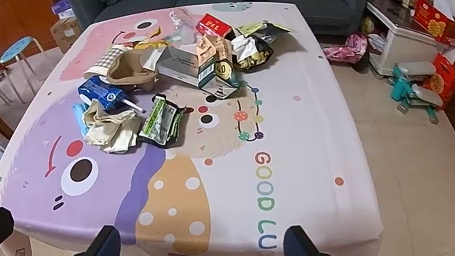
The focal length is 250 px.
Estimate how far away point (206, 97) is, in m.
0.388
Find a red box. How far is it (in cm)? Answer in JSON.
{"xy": [213, 25], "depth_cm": 44.3}
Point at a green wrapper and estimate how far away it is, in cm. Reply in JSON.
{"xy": [161, 121], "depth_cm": 34.7}
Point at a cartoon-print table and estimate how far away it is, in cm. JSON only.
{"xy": [302, 190], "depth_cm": 28.1}
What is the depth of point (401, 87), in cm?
109.7
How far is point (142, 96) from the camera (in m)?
0.412
